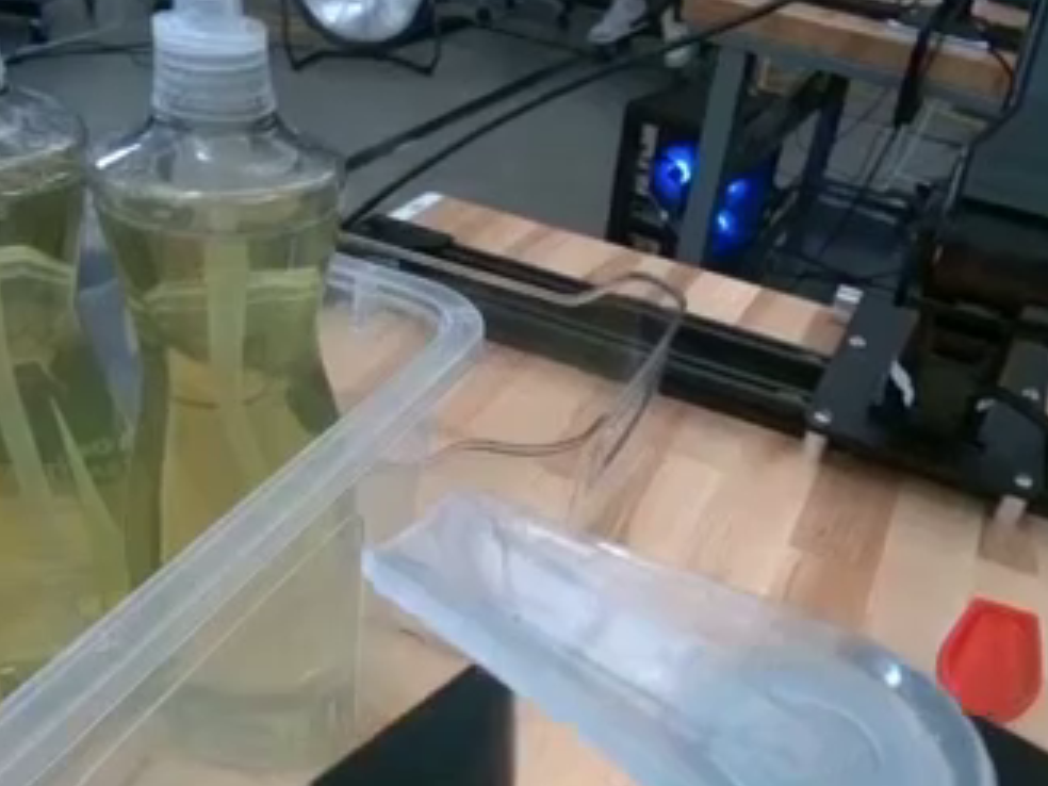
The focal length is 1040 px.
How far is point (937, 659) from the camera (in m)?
0.454
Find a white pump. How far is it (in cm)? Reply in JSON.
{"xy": [212, 75], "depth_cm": 24.3}
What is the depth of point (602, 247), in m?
0.774
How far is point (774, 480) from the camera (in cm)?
55.3
